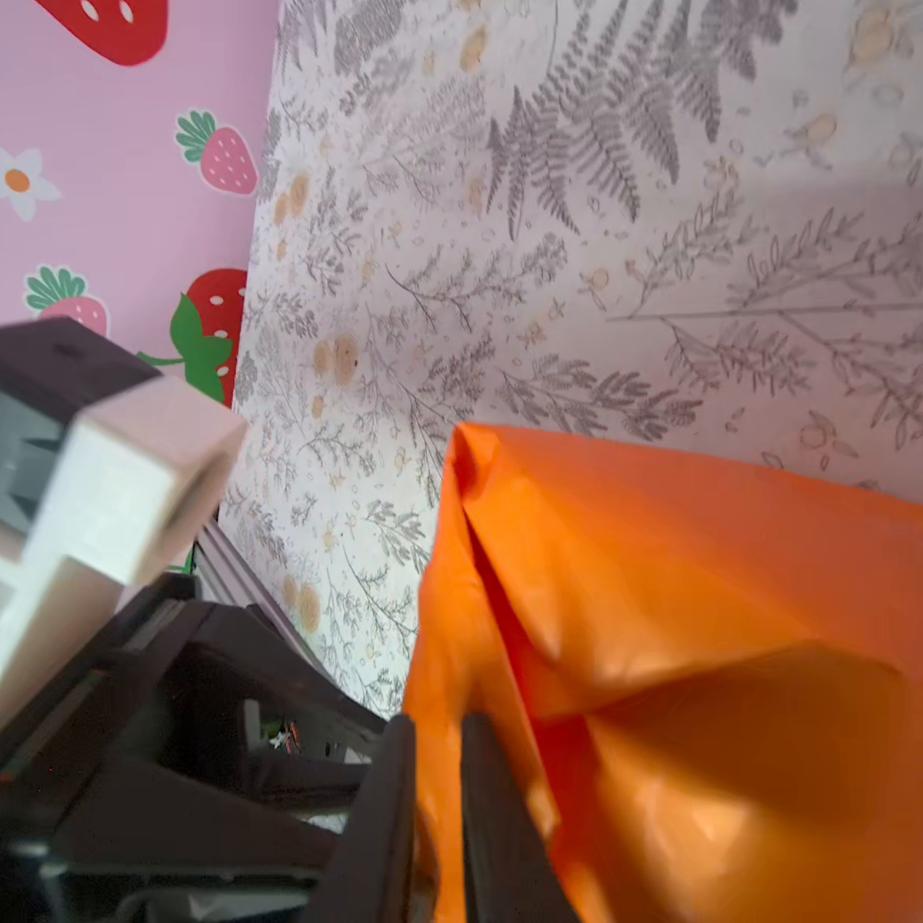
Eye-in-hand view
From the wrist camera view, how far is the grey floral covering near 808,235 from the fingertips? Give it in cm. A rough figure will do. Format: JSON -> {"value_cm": 19}
